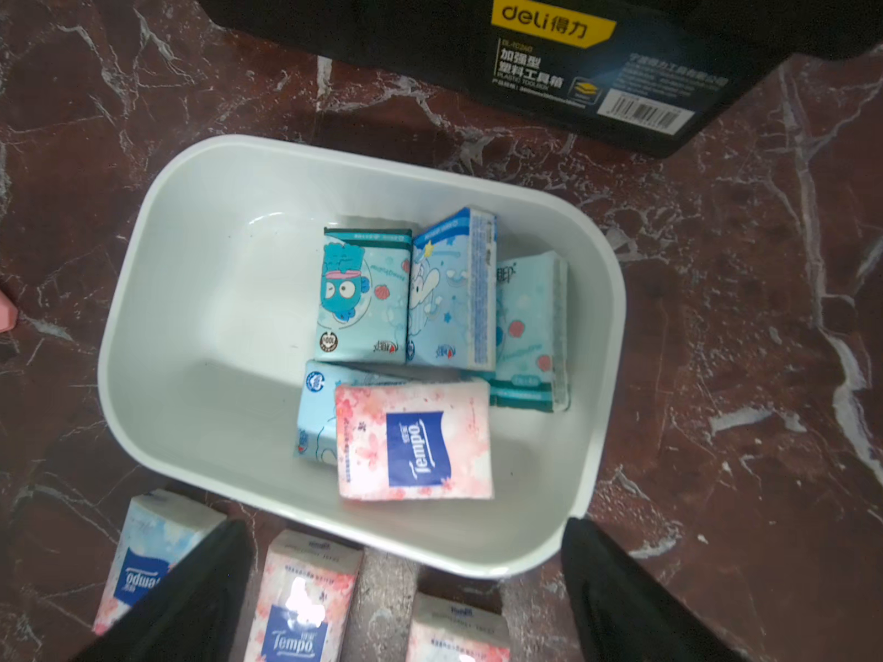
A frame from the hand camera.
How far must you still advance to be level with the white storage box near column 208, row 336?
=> Only counting the approach direction, the white storage box near column 208, row 336 is forward of the fingertip plane by 15.6 cm.
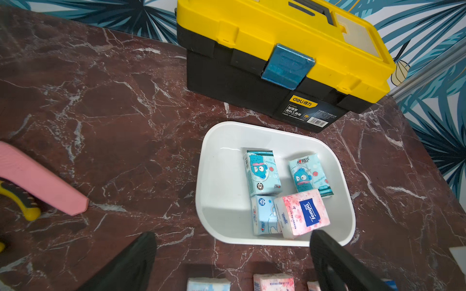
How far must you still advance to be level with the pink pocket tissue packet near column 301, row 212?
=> Only counting the approach direction, the pink pocket tissue packet near column 301, row 212 is forward of the fingertip plane by 10.7 cm.
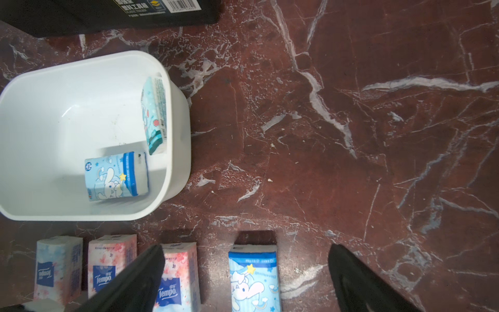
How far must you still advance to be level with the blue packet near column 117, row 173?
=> Only counting the approach direction, the blue packet near column 117, row 173 is forward of the fingertip plane by 12.0 cm.
